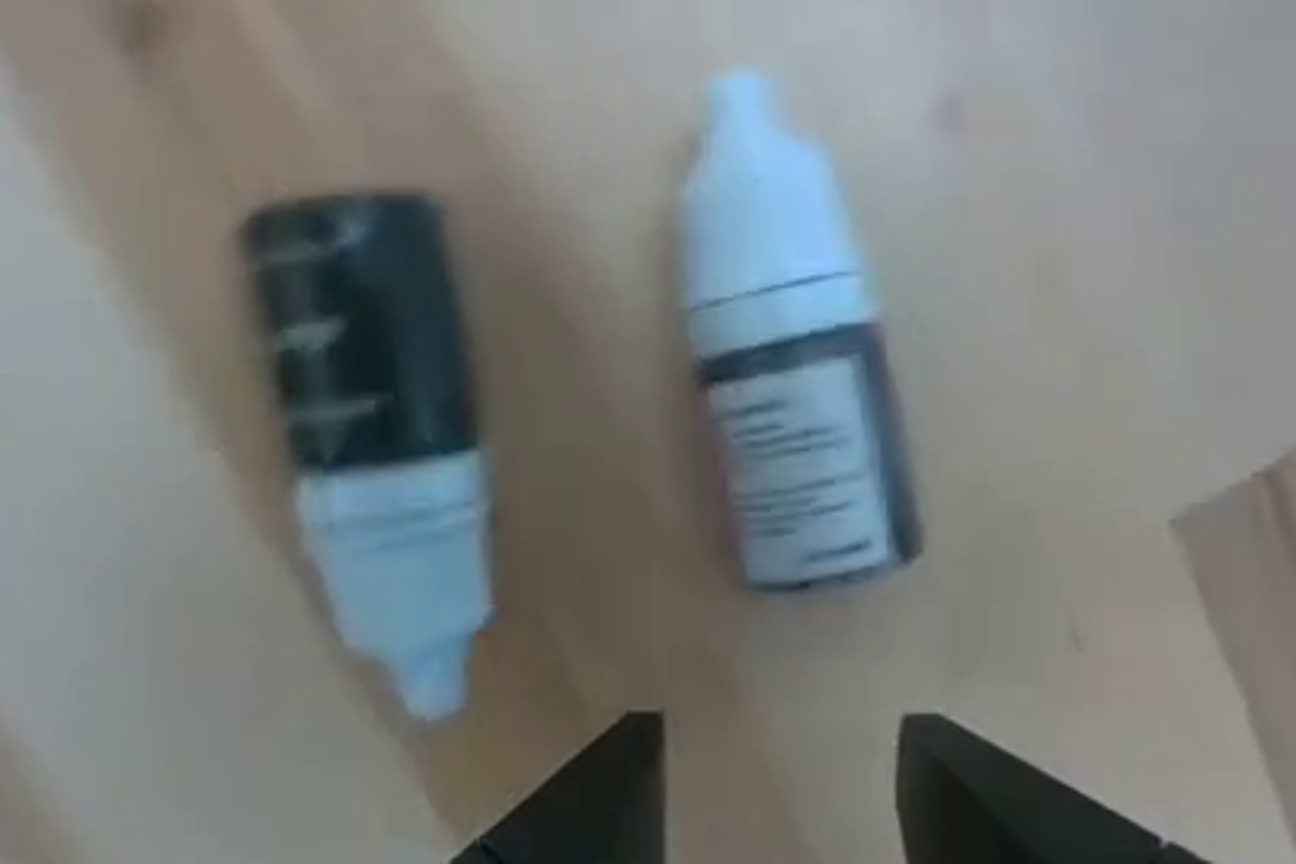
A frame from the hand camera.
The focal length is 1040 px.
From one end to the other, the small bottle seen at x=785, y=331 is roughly 5cm.
